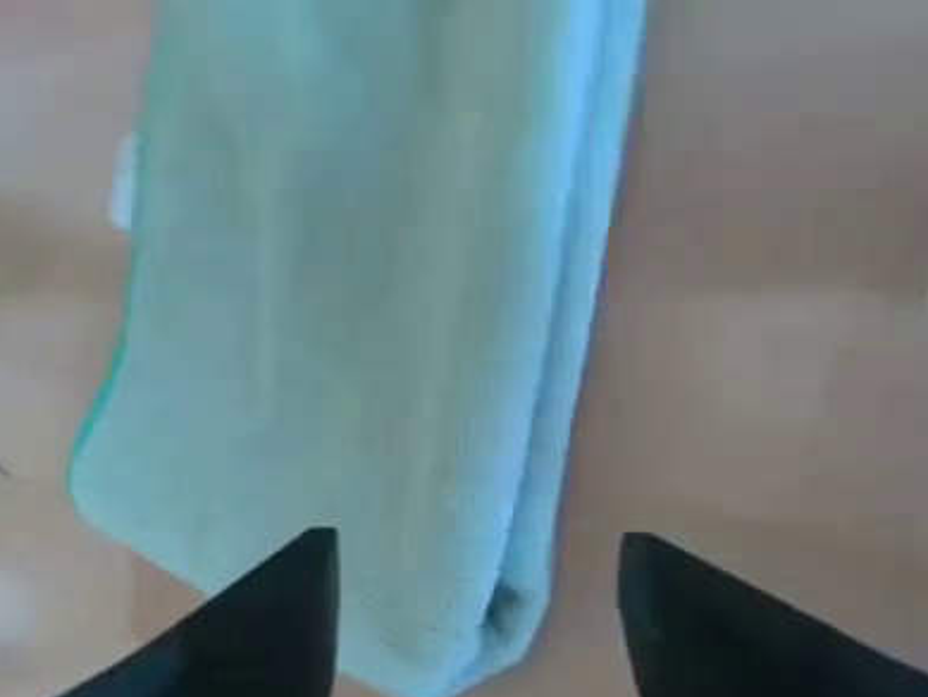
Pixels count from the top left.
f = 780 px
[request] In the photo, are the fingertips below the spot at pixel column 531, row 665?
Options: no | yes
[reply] no
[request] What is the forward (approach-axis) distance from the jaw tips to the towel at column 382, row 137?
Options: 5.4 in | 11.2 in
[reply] 5.4 in
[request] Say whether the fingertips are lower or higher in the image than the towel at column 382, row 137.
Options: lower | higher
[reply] lower
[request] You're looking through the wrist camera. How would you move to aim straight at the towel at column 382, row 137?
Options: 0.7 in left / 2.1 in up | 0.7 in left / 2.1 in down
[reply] 0.7 in left / 2.1 in up
